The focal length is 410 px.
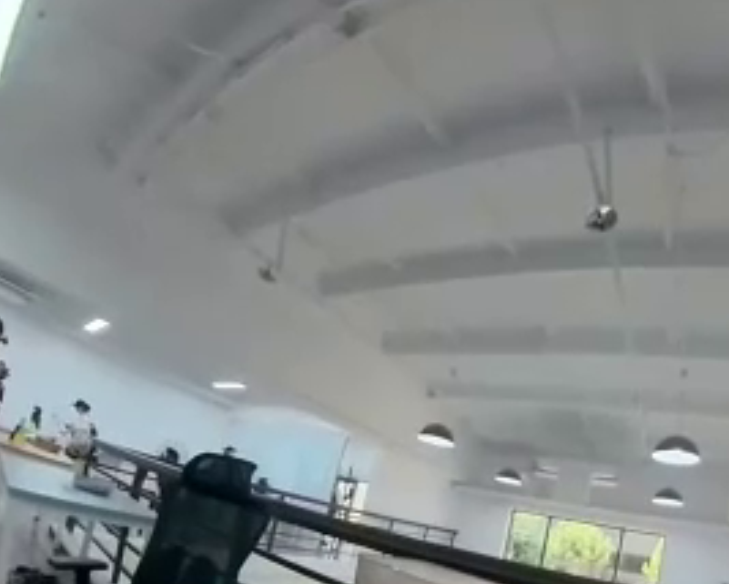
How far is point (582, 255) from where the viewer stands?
364.5cm

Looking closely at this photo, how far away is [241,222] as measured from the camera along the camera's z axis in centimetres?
477.4

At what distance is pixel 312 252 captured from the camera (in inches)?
200.05

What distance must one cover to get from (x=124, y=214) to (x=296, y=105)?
224.2cm

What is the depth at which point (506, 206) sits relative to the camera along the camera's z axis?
359.4 cm

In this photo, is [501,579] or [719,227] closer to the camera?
[501,579]

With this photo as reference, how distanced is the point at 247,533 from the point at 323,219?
139.16 inches

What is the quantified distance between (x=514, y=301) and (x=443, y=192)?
1.658 metres

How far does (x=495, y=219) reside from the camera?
3.756 metres

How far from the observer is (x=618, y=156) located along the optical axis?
2.723 metres

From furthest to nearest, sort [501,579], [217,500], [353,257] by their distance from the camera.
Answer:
[353,257], [217,500], [501,579]

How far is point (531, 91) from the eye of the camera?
263.2 centimetres

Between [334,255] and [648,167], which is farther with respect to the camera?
[334,255]

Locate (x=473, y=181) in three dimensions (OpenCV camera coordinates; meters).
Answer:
(0.856, -0.939, 3.466)

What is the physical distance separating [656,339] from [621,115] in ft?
9.058

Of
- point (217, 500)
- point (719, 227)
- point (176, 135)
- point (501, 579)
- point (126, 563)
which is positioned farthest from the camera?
point (176, 135)

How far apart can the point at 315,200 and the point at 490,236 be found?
1654mm

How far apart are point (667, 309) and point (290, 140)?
12.778 ft

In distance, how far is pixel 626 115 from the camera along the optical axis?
2.387 meters

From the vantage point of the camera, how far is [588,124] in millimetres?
2527

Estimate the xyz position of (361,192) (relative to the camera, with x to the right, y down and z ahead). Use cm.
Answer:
(-3.3, -83.7, 368.3)

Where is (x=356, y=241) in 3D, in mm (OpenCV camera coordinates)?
(-92, -546, 4727)

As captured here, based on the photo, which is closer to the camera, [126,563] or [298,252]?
[126,563]
